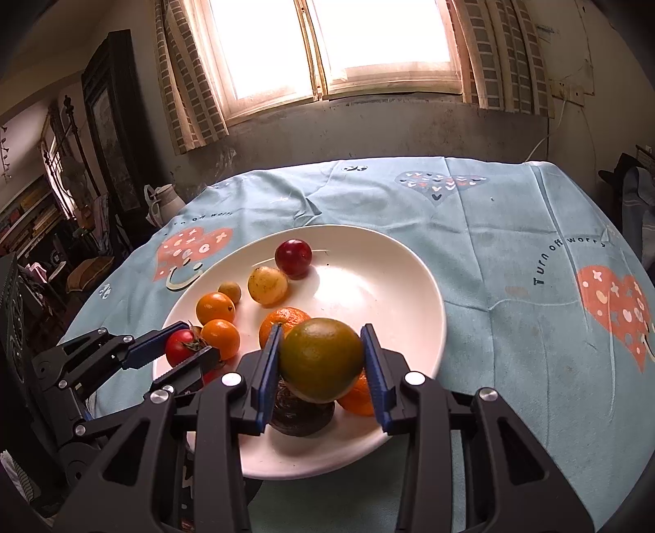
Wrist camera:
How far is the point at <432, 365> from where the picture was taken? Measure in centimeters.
Around 13.2 cm.
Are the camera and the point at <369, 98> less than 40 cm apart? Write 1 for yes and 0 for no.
0
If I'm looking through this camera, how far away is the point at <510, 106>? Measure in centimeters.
Around 47.6 cm.
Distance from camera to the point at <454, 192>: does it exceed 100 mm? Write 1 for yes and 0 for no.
1
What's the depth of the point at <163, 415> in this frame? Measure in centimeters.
Around 5.3 cm.
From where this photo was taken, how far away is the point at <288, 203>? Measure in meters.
Around 0.399 m.
